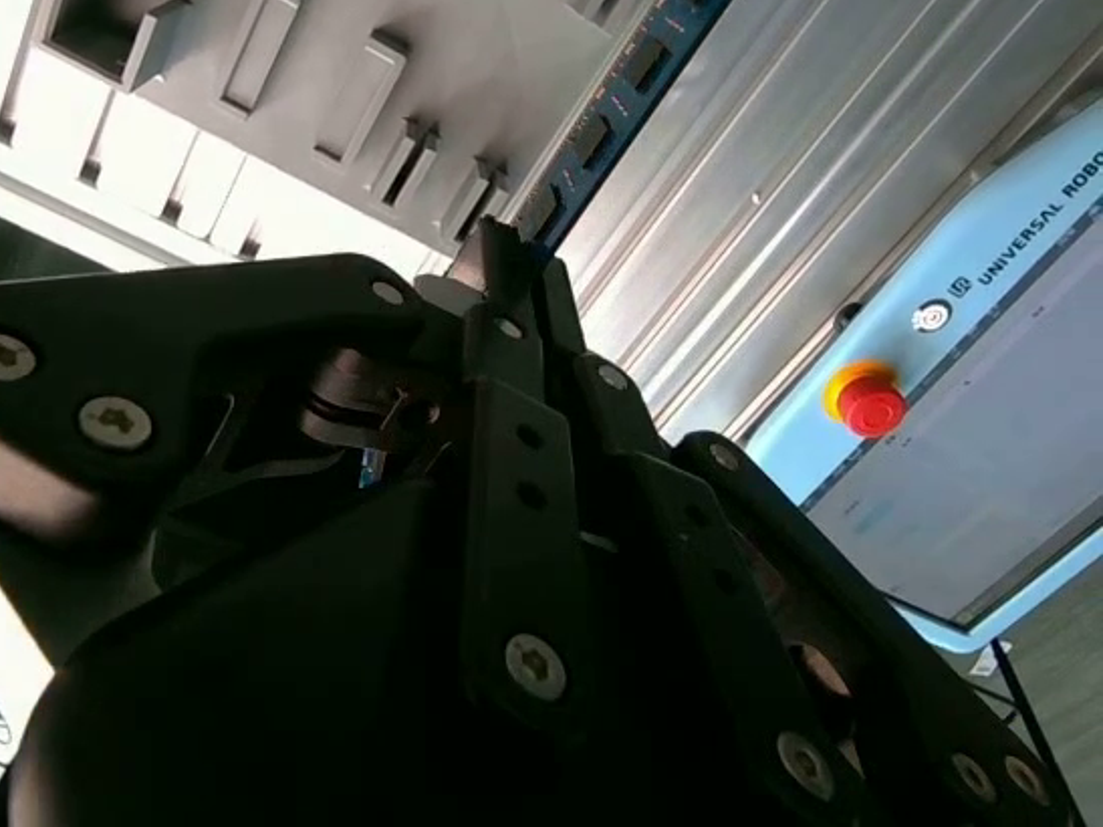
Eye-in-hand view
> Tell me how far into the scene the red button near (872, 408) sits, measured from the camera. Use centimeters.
Roughly 37.6 centimeters.
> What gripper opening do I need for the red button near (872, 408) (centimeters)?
Roughly 3.0 centimeters.
